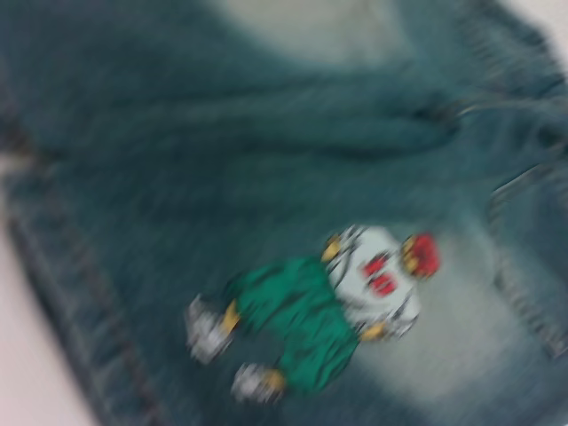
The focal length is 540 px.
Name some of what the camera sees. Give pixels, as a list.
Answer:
- cartoon player [328, 306]

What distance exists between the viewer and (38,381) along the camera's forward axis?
0.177m

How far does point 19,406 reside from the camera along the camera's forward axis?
171mm

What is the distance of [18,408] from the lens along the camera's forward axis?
171mm
